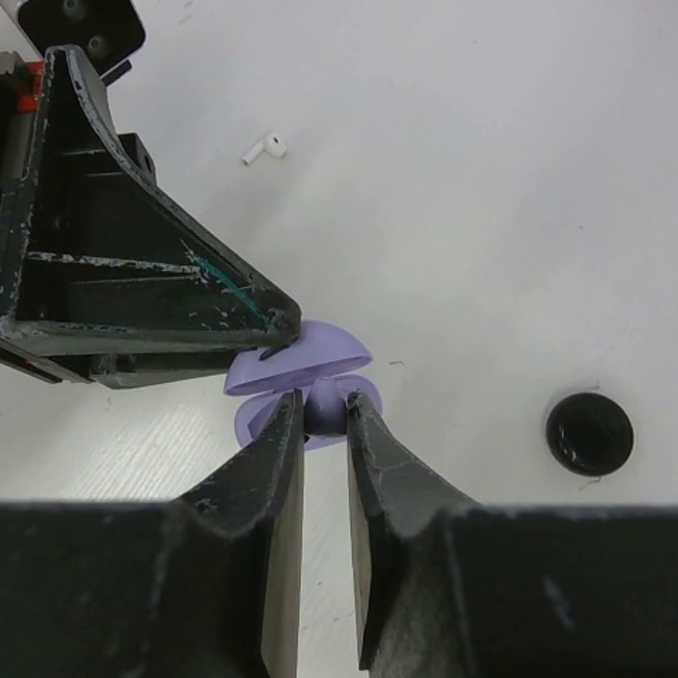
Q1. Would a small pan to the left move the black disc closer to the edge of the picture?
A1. yes

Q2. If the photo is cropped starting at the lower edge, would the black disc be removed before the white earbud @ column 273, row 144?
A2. yes

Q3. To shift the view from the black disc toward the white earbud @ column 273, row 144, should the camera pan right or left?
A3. left

